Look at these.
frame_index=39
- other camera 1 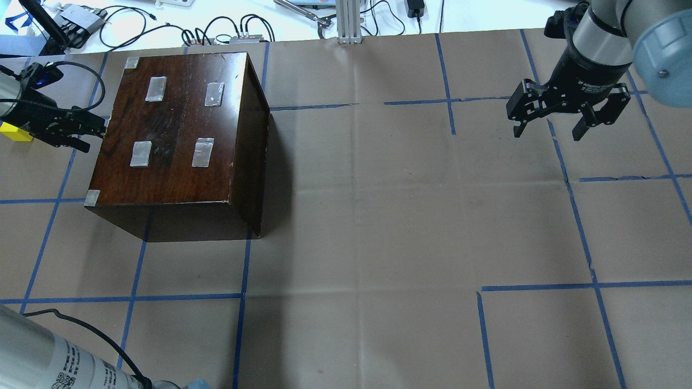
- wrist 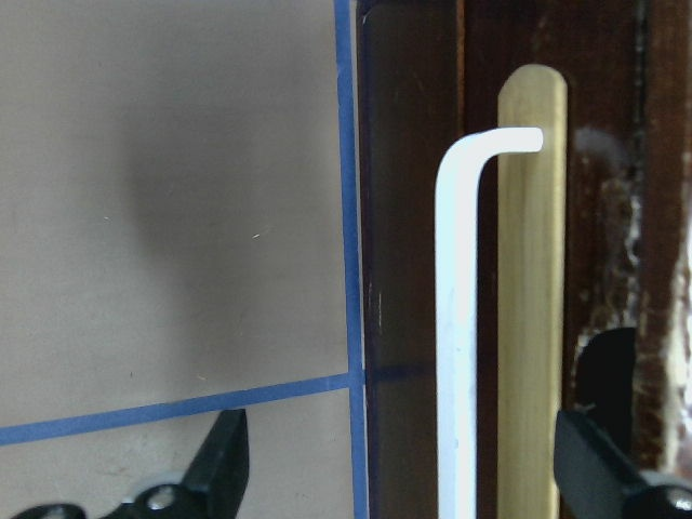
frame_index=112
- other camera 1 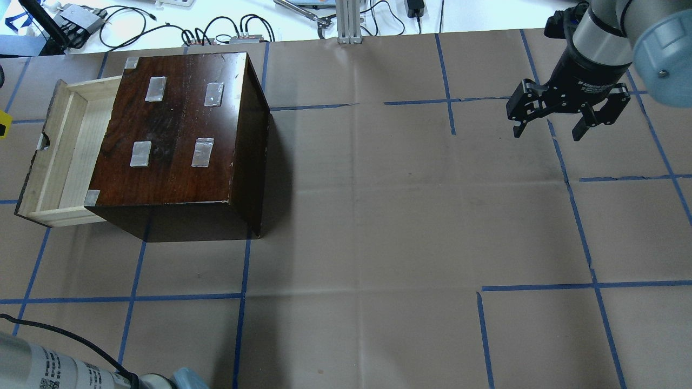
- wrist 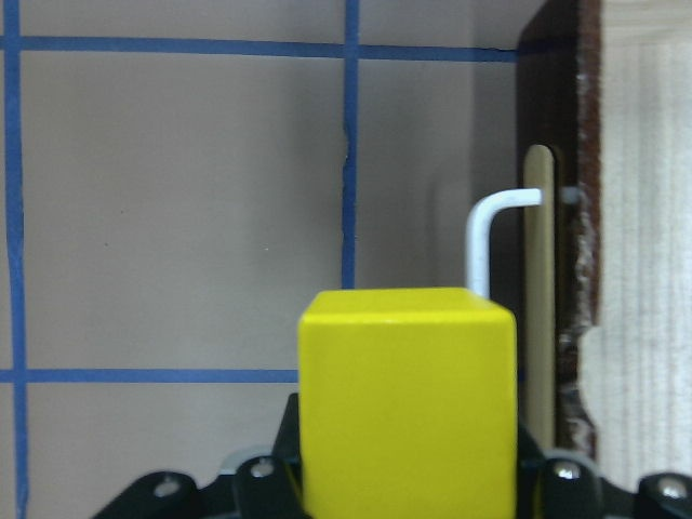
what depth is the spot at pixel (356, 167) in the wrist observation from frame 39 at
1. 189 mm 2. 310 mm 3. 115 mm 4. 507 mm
2
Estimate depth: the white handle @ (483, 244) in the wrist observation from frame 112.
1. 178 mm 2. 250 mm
2
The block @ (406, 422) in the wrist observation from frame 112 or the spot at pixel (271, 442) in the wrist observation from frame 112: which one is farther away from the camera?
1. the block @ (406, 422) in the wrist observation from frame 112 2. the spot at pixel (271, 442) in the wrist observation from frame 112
2
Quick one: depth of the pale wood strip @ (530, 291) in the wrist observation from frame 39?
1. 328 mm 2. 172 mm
2
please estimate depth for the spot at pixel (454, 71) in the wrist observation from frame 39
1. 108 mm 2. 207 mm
2
